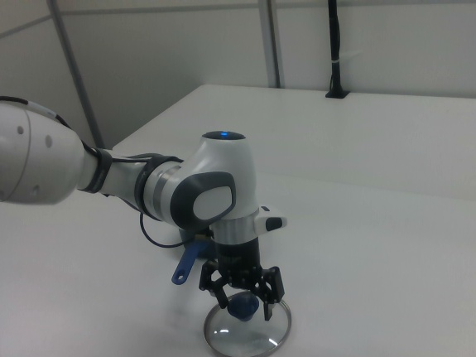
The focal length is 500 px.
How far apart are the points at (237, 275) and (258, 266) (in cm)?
4.4
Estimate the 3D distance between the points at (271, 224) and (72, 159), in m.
0.364
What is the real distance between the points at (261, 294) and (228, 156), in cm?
26.5
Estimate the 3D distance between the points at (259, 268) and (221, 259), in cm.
7.3
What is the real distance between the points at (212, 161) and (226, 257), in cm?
18.1
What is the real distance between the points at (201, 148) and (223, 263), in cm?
21.0
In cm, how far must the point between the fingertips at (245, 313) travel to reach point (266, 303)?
6.5
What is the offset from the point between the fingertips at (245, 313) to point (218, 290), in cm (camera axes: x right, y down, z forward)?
-4.8, -4.6, -1.5
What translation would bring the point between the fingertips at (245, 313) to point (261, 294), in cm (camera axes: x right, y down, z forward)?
2.9, -4.5, -4.9
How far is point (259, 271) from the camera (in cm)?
87.4
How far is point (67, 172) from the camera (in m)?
0.582
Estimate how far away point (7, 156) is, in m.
0.529
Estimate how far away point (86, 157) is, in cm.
70.7
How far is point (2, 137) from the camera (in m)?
0.525
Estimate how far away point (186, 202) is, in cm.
71.7
